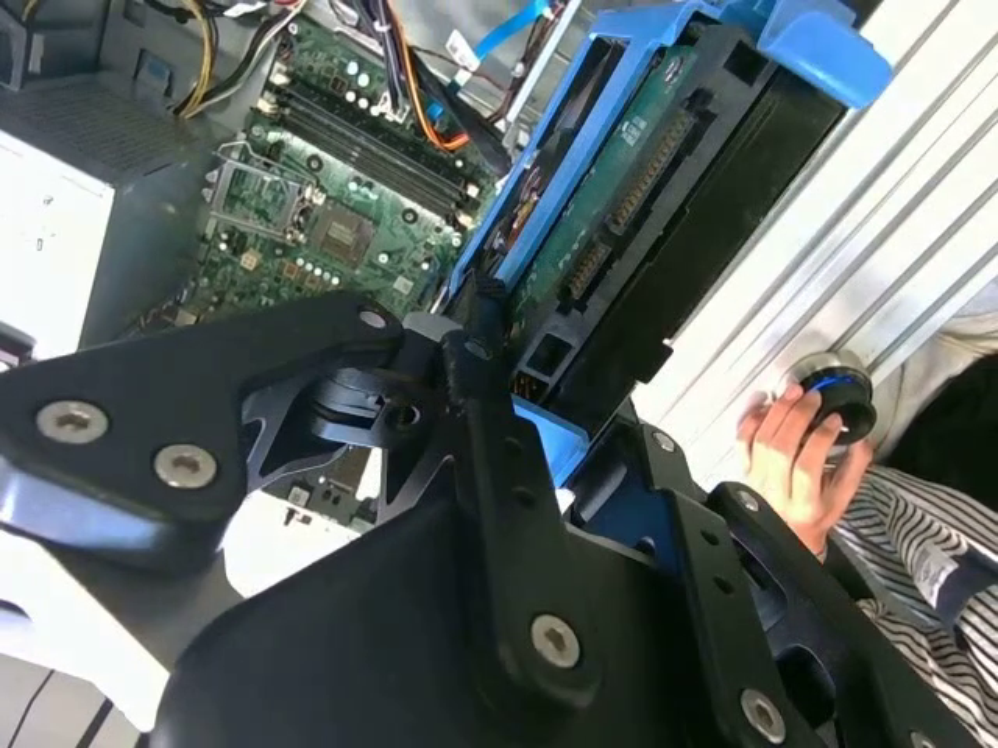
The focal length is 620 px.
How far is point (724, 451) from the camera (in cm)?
56.8
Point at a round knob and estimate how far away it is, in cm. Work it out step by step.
Pixel: (836, 374)
Opposite edges: (816, 354), (861, 437)
Size in pixels = √((861 − 816)² + (437 − 354)²) = 94 px
Actual size ≈ 7.5 cm
Distance = focal length × actual size ÷ size in pixels = 620 × 7.5 ÷ 94 = 49.5 cm
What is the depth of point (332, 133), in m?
0.417
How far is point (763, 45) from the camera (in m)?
0.096
